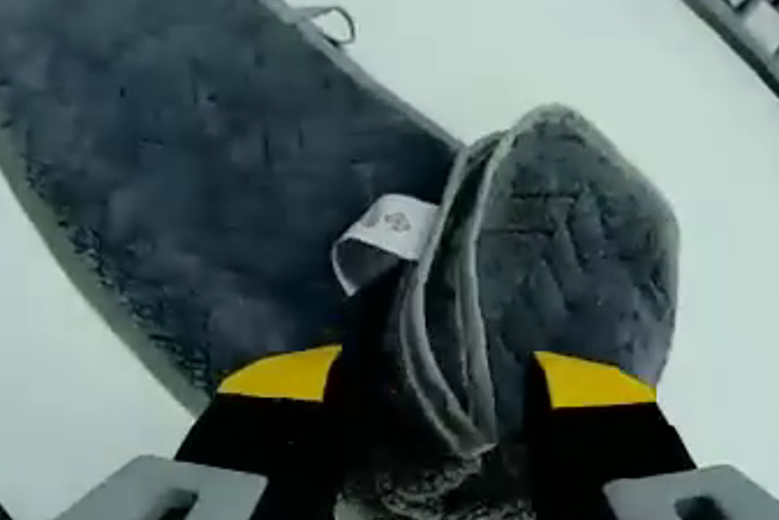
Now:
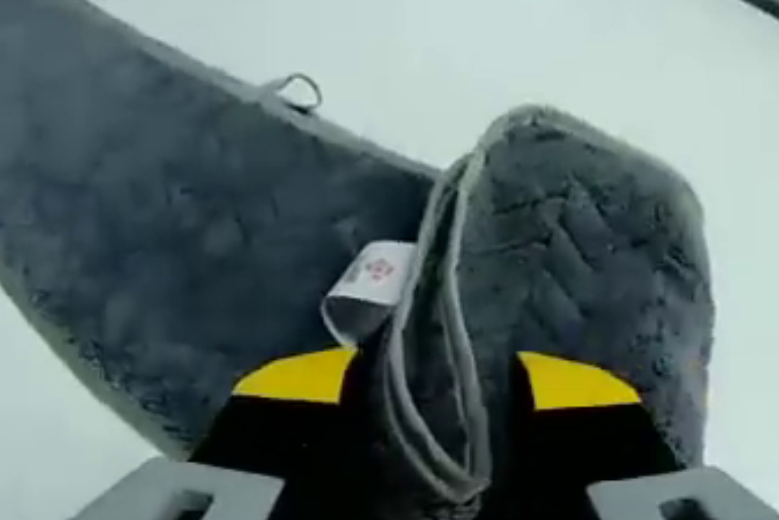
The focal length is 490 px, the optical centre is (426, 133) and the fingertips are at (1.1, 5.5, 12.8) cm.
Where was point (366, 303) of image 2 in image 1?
[381, 252]
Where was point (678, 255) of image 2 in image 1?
[655, 277]
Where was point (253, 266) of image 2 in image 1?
[271, 191]
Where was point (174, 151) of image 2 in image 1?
[206, 52]
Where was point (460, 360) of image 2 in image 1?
[469, 326]
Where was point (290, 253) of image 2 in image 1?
[307, 188]
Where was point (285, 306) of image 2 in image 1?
[298, 238]
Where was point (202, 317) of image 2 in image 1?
[214, 230]
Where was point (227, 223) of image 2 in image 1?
[253, 137]
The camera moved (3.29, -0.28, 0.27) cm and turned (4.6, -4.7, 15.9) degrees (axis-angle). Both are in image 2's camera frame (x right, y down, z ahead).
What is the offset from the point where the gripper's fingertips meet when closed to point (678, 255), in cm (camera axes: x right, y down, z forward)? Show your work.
Match in image 1: (655, 277)
Lens distortion: too large to triangulate
Estimated depth ≈ 16.0 cm
Right of the camera ≈ 9.3 cm
Down from the camera ≈ 4.5 cm
From the fingertips = (right, down, depth) - fingertips = (9.3, 4.5, 16.0) - (1.1, 5.5, 12.8) = (8.2, -1.0, 3.2) cm
Would the fingertips close on that exact spot? no
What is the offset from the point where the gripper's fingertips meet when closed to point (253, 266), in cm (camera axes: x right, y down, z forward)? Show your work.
Match in image 1: (271, 191)
Lens distortion: too large to triangulate
Estimated depth ≈ 17.2 cm
Right of the camera ≈ -6.6 cm
Down from the camera ≈ 5.0 cm
From the fingertips = (right, down, depth) - fingertips = (-6.6, 5.0, 17.2) - (1.1, 5.5, 12.8) = (-7.7, -0.5, 4.4) cm
Would the fingertips close on that exact spot? no
